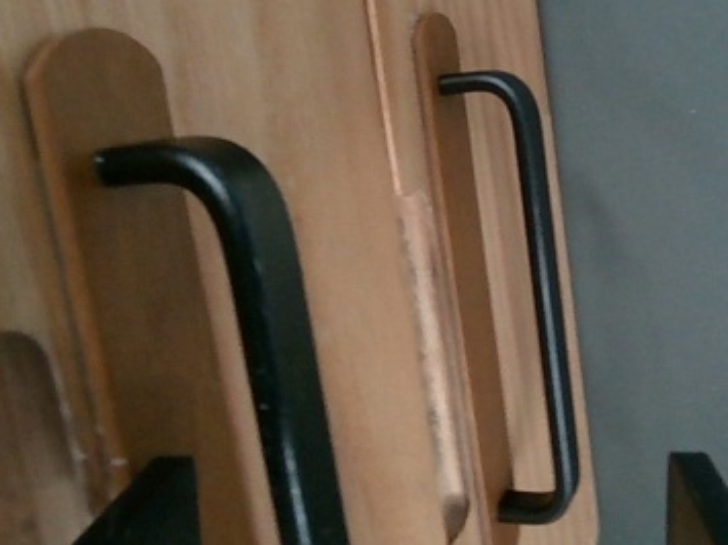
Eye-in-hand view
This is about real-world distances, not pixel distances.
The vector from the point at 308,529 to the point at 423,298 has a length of 12.8 cm.
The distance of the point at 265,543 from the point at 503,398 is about 14.8 cm.
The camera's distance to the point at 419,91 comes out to 25.5 cm.
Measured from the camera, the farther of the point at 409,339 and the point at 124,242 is the point at 409,339.
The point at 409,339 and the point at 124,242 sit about 11.5 cm from each other.
